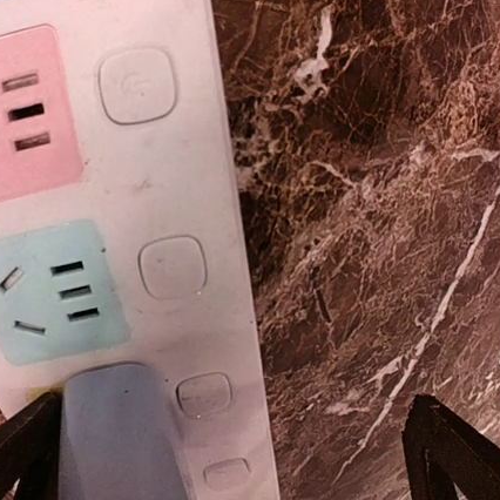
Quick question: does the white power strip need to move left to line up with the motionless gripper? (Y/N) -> N.
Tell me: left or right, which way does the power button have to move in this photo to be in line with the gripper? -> Right.
